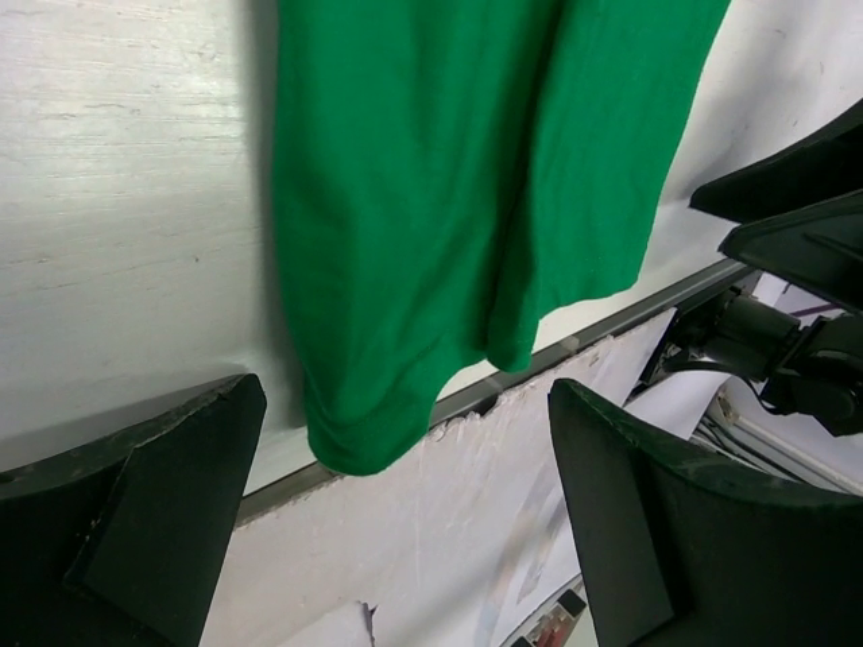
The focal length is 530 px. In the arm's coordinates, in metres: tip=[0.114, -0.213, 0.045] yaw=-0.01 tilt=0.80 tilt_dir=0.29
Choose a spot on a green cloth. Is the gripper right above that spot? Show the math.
Green cloth: pixel (475, 148)
Going straight down, the gripper lands at: (376, 368)
Error right in the image ≈ 0.051 m
Error up in the image ≈ 0.050 m
Image right, in the arm's axes = (cos(yaw), sin(yaw)) = (cos(-0.01), sin(-0.01)) = (1.000, -0.010)
Image up, in the arm's axes = (-sin(yaw), cos(yaw)) = (0.010, 1.000)
Move = error right × image right + error up × image up = 0.051 × (1.000, -0.010) + 0.050 × (0.010, 1.000) = (0.051, 0.049) m
Target = tip + move = (0.114, -0.213) + (0.051, 0.049) = (0.165, -0.164) m
Length of the move = √(0.051² + 0.049²) = 0.071 m
Lined up (within 0.02 m)? 0.071 ≥ 0.02, so no
